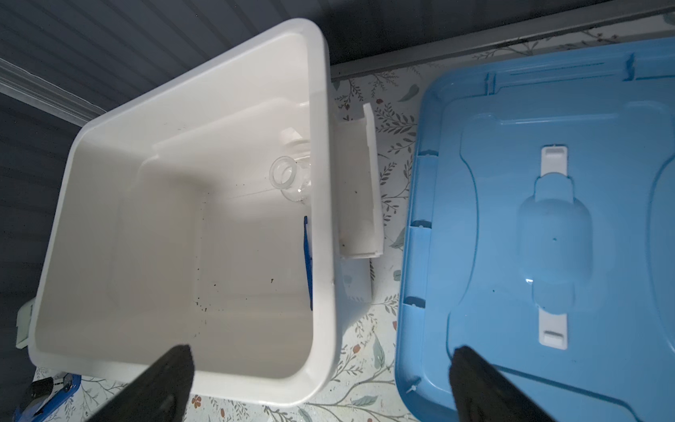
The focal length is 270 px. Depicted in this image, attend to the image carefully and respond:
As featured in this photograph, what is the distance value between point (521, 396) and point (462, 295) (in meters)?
0.208

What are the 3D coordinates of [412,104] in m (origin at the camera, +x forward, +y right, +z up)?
(0.332, 0.089, 0.121)

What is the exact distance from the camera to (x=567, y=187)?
0.826ft

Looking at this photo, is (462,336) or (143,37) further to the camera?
(143,37)

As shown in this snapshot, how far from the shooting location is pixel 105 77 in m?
0.508

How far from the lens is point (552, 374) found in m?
0.231

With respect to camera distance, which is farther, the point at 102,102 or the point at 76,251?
the point at 102,102

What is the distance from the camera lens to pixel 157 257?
0.356m

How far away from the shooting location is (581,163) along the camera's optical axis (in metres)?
0.253

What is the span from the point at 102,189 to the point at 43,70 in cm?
43.2

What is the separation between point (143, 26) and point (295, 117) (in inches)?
12.20

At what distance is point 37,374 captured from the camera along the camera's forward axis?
51.5 centimetres

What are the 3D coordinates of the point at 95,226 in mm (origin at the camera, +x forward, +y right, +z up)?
(298, -283, -17)

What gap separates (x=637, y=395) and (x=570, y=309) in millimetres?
61

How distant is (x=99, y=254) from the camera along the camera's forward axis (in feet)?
0.977

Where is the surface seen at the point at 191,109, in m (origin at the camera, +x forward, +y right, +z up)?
(0.264, -0.149, 0.097)

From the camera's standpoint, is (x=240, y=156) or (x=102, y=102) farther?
(x=102, y=102)

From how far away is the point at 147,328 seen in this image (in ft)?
1.024

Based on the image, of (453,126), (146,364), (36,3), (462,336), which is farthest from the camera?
(36,3)

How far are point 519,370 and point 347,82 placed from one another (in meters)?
0.352

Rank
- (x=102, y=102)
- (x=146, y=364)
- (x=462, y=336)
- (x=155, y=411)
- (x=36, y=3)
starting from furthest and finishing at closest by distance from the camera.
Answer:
(x=102, y=102)
(x=36, y=3)
(x=462, y=336)
(x=146, y=364)
(x=155, y=411)

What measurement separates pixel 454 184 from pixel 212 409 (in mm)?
398

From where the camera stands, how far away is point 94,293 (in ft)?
0.947
